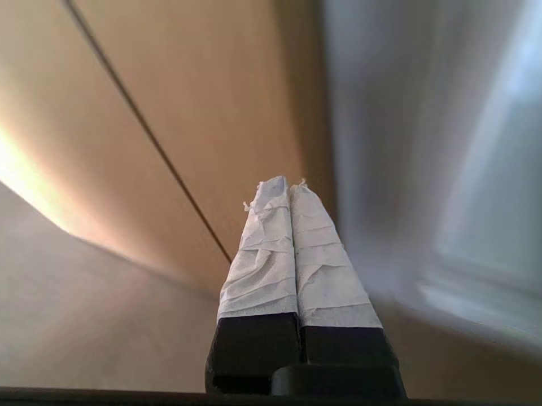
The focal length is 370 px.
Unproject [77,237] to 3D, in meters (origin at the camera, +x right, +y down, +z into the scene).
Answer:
(-0.564, 0.101, 1.034)

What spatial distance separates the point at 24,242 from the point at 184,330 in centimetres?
63.1

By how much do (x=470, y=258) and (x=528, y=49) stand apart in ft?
1.48

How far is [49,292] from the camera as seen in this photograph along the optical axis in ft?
3.13

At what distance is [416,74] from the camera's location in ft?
1.01

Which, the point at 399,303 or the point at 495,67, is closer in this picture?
the point at 495,67

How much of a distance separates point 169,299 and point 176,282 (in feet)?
0.15

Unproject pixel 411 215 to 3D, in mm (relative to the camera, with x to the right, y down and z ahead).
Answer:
(180, 16, 482)

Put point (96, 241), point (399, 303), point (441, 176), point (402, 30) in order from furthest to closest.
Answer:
point (96, 241), point (399, 303), point (441, 176), point (402, 30)

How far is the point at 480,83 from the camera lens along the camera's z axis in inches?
12.10

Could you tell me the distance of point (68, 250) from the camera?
102.1 centimetres

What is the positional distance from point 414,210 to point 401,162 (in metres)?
0.09

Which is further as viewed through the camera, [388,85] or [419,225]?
[419,225]

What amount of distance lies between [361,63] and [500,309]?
1.857 feet

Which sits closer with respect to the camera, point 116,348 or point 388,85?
point 388,85

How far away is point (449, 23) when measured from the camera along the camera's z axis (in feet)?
0.91

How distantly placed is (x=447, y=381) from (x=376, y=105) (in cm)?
57.3

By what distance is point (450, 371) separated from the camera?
68.4cm

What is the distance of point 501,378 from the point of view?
0.67 meters

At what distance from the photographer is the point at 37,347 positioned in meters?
0.87

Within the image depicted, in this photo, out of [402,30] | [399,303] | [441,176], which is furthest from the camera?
[399,303]

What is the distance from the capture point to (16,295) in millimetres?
967

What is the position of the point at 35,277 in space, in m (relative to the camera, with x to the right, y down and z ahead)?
(-0.665, 0.210, 0.992)
